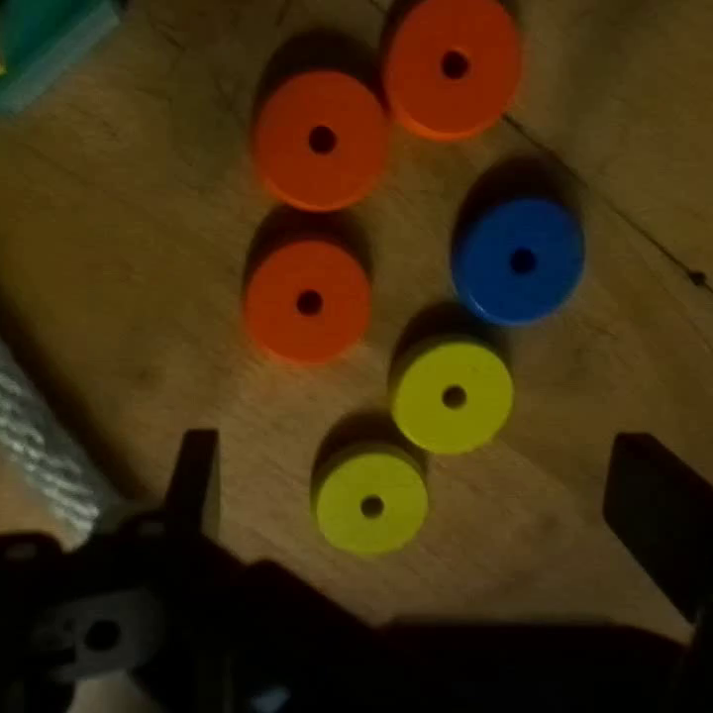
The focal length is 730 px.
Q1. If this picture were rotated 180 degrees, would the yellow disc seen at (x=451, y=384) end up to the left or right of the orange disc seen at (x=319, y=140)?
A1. left

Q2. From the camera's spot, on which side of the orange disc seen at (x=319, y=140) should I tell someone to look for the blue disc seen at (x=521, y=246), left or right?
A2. right

